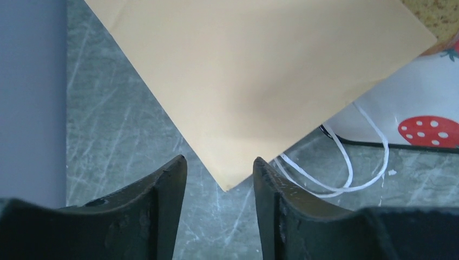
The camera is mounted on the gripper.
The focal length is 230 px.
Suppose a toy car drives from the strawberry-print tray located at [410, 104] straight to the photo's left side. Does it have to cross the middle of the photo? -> yes
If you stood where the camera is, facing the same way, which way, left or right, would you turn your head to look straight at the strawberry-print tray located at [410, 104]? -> right
